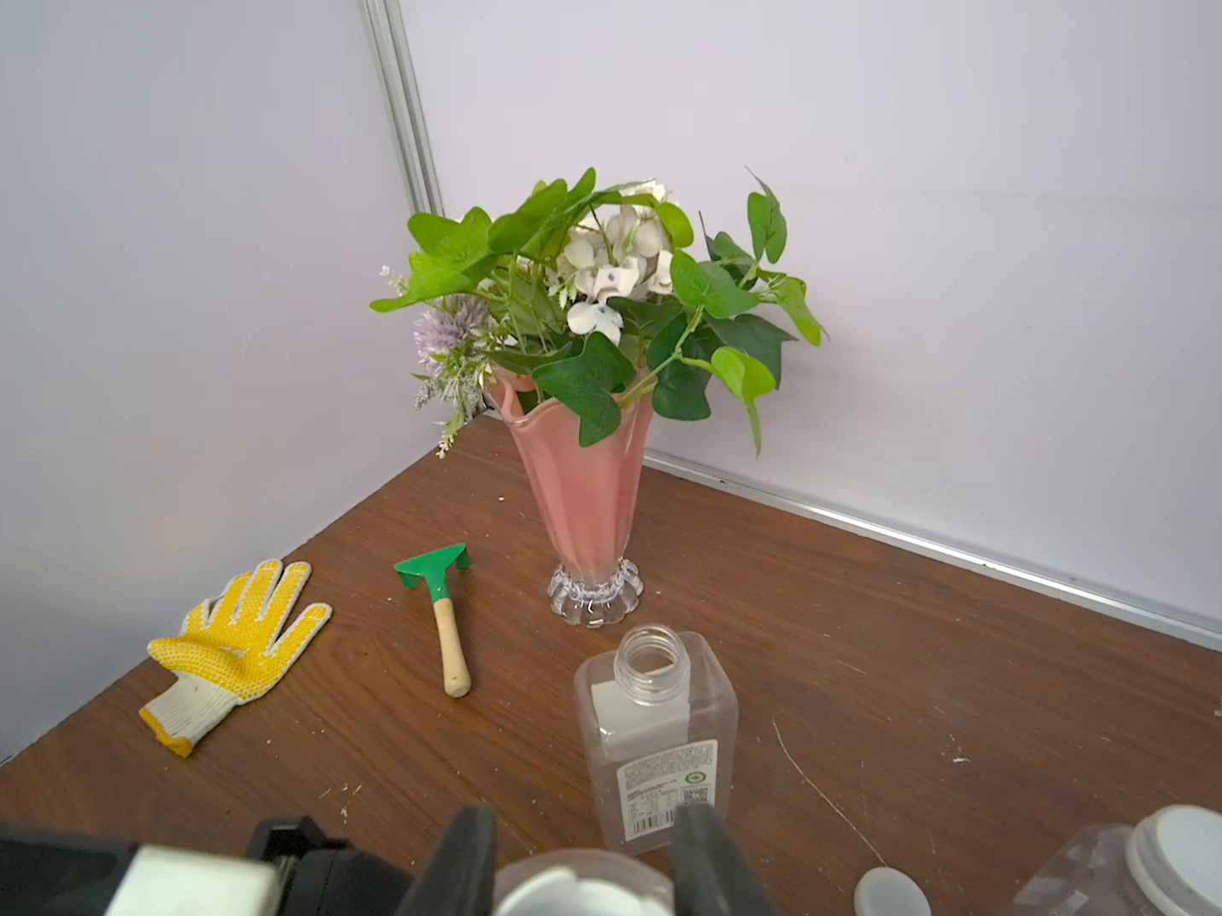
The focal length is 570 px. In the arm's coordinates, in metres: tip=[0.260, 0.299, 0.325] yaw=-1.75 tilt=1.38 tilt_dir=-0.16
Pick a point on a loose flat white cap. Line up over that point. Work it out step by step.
Loose flat white cap: pixel (892, 908)
Going straight down, the gripper lands: below the picture
Gap right in the picture ≈ 0.163 m
Gap up in the picture ≈ 0.096 m
Picture right, in the arm's axes = (cos(yaw), sin(yaw)) = (cos(-1.75), sin(-1.75)) = (-0.178, -0.984)
Picture up, in the arm's axes = (-sin(yaw), cos(yaw)) = (0.984, -0.178)
Move = gap right × picture right + gap up × picture up = 0.163 × (-0.178, -0.984) + 0.096 × (0.984, -0.178) = (0.065, -0.177) m
Goal = tip + move = (0.260, 0.299) + (0.065, -0.177) = (0.325, 0.122) m
Distance to move = √(0.065² + (-0.177)²) = 0.189 m
Lined up before moving (within 0.02 m)? 0.189 ≥ 0.02, so no
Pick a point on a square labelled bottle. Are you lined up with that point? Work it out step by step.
Square labelled bottle: pixel (657, 733)
Going straight down, the gripper lands: below the picture
Gap right in the picture ≈ 0.032 m
Gap up in the picture ≈ 0.140 m
Picture right, in the arm's axes = (cos(yaw), sin(yaw)) = (cos(-1.75), sin(-1.75)) = (-0.178, -0.984)
Picture up, in the arm's axes = (-sin(yaw), cos(yaw)) = (0.984, -0.178)
Move = gap right × picture right + gap up × picture up = 0.032 × (-0.178, -0.984) + 0.140 × (0.984, -0.178) = (0.132, -0.056) m
Goal = tip + move = (0.260, 0.299) + (0.132, -0.056) = (0.392, 0.243) m
Distance to move = √(0.132² + (-0.056)²) = 0.143 m
Lined up (within 0.02 m)? 0.143 ≥ 0.02, so no
